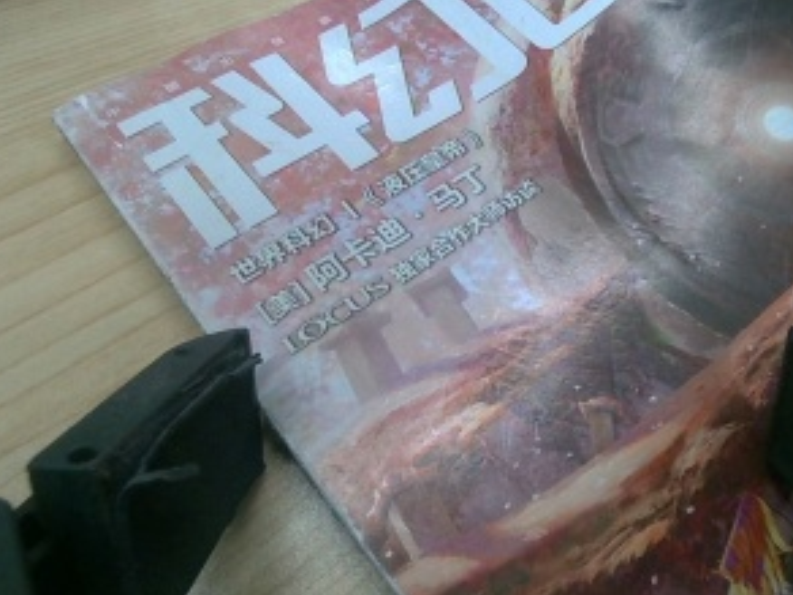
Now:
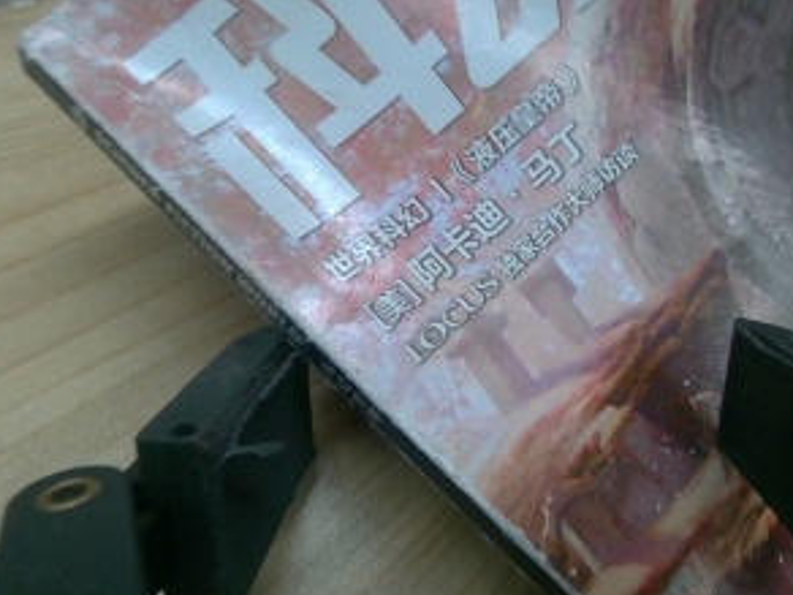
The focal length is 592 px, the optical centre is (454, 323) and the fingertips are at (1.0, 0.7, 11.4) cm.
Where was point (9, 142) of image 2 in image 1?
[27, 112]
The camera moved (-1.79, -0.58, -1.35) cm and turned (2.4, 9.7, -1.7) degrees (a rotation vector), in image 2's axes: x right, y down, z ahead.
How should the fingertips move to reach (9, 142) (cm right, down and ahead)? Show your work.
Match in image 1: (27, 112)
Lens distortion: small
Corrected for the turn = (27, 112) rotated by (-2.4, -9.7, 1.7) degrees = (-132, 94)
Shift in x = -132 - 9 = -141 px
Pixels from centre = -132 - 454 = -586 px
Depth = (focal length * move right - pixels from centre * move ahead) / shift = (592 * (-1.79) - (-586) * (-1.35)) / (-141) = (-1059.68 - 791.1) / (-141) = -1850.78 / (-141) = 13.1 cm
Right of the camera ≈ -10.0 cm
Down from the camera ≈ -4.1 cm
Offset = (right, down, depth) - fingertips = (-10.0, -4.1, 13.1) - (1.0, 0.7, 11.4) = (-11.0, -4.8, 1.7) cm
Would closing now pinch that exact spot? no
